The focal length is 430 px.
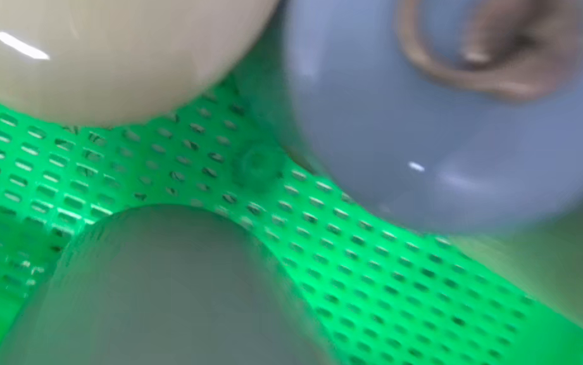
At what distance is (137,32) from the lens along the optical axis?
0.236ft

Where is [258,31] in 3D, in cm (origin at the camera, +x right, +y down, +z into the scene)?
(-0.7, -2.8, 8.4)

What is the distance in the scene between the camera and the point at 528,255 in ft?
0.506

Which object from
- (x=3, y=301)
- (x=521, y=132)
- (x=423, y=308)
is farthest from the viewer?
(x=423, y=308)

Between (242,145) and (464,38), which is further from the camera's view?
(242,145)

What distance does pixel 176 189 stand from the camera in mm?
171

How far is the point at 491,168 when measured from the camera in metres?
0.100

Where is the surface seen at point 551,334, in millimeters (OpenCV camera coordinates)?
(108, 62, 235)

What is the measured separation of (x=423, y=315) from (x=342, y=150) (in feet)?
0.486

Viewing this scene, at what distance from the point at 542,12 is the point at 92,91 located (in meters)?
0.080

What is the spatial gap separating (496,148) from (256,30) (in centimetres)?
5.2

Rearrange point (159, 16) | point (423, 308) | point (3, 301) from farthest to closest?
point (423, 308) > point (3, 301) > point (159, 16)

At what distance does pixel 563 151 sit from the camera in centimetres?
10.4

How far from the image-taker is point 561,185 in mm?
108

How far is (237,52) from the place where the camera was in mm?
83

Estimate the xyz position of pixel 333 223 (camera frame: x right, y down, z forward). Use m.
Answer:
(0.015, 0.016, 0.197)

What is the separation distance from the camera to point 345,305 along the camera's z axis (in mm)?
207

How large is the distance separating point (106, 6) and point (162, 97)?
0.062 ft

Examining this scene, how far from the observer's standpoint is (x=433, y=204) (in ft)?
0.331

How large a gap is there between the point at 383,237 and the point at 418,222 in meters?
0.105

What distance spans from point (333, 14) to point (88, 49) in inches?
1.82

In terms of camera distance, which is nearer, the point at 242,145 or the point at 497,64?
the point at 497,64

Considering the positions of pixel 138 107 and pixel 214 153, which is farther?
pixel 214 153
